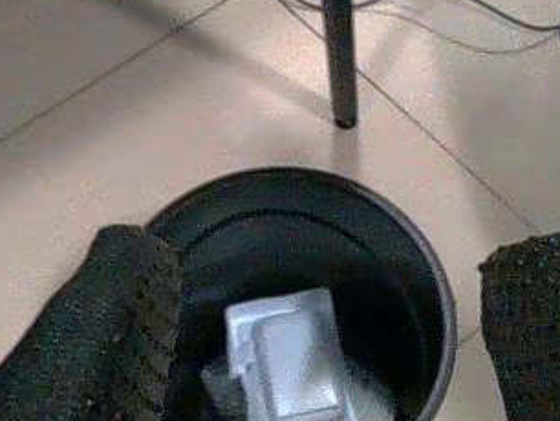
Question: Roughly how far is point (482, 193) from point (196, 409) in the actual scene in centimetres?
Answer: Looks like 37.5 centimeters.

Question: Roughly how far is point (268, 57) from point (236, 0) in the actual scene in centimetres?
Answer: Looks like 10.4 centimeters.

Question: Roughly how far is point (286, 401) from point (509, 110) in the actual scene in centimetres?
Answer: Looks like 42.4 centimeters.

